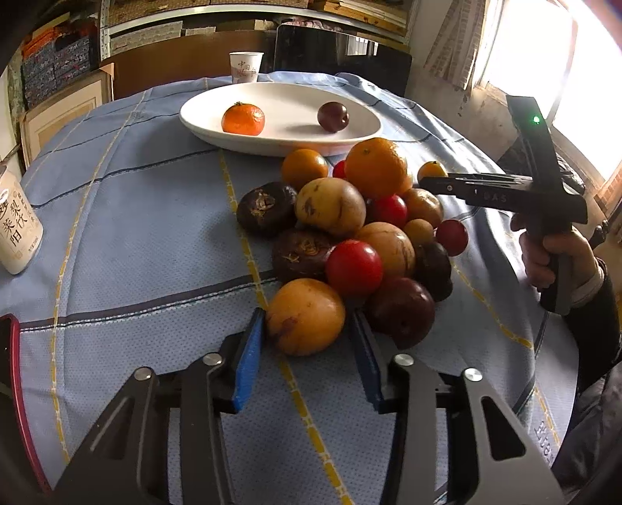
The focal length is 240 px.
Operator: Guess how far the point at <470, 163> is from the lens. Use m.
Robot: About 0.346 m from the camera.
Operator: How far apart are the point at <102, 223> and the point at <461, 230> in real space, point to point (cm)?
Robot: 30.6 cm
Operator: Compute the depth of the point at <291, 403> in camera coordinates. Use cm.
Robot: It's about 10.1 cm away.
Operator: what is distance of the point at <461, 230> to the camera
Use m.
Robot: Estimated at 0.170 m.
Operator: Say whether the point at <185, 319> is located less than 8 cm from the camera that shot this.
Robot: Nope
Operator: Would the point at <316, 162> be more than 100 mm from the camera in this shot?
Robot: Yep
